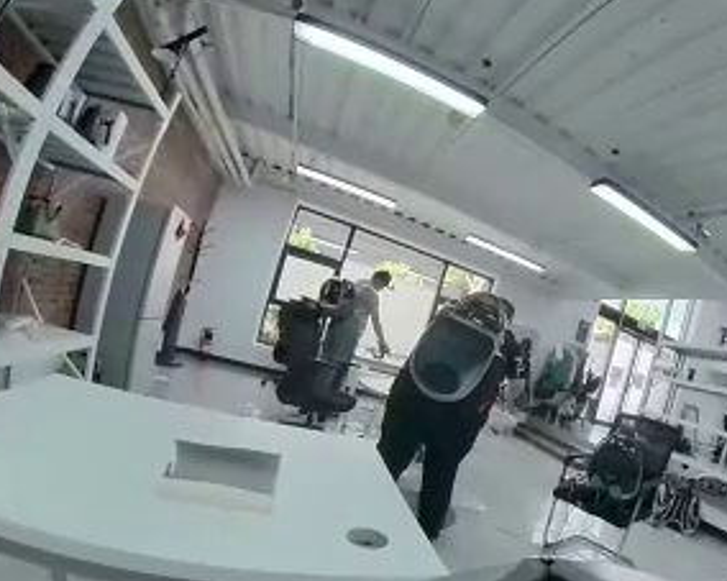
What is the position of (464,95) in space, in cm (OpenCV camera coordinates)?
(51.7, -118.3, 225.7)

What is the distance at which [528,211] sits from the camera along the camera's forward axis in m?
4.163

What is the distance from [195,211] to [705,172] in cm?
559.4

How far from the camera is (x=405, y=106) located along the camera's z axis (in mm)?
3354

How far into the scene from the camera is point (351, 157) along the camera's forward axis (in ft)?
14.585

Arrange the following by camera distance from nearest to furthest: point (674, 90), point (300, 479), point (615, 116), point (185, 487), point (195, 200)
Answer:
point (185, 487) < point (300, 479) < point (674, 90) < point (615, 116) < point (195, 200)

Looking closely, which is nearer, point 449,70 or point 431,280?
point 449,70

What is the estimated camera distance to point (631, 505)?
1.469 metres

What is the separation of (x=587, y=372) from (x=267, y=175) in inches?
204.04

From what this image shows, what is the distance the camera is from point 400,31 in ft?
8.307

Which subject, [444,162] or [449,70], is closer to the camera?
[449,70]

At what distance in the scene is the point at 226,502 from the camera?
0.526 metres

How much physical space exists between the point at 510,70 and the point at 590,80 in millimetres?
535

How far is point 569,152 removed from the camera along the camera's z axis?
2.687 m

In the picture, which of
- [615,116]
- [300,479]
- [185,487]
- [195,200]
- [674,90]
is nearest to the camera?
[185,487]

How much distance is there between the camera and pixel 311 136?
4424mm

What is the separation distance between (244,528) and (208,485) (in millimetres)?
92

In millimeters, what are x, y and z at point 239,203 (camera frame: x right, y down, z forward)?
(-1804, -1251, 6055)

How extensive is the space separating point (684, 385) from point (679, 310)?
4.667 feet

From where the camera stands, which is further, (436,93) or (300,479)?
(436,93)

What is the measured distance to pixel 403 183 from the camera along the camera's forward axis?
14.685ft

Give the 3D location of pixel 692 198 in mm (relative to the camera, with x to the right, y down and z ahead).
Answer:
(2626, -956, 2497)

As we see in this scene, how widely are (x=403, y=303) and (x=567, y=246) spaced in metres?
2.308
